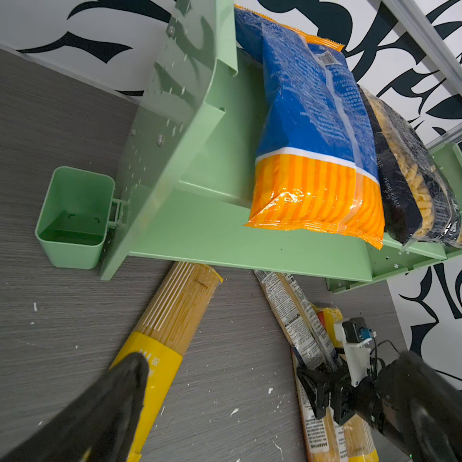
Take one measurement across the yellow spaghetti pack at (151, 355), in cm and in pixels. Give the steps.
Physical span ~ 8.1 cm
Opposite edges: (124, 343), (178, 368)
Span in pixels = sqrt((178 - 124)**2 + (368 - 343)**2) = 60 px
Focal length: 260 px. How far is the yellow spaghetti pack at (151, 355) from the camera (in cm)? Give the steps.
Distance from the camera = focal length * physical span / span in pixels = 260 * 8.1 / 60 = 35.1 cm
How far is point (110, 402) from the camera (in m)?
0.077
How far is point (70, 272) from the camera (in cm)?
35.1
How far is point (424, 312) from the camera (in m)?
0.802
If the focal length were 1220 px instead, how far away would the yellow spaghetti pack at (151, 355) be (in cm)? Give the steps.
Distance from the camera = focal length * physical span / span in pixels = 1220 * 8.1 / 60 = 164.7 cm
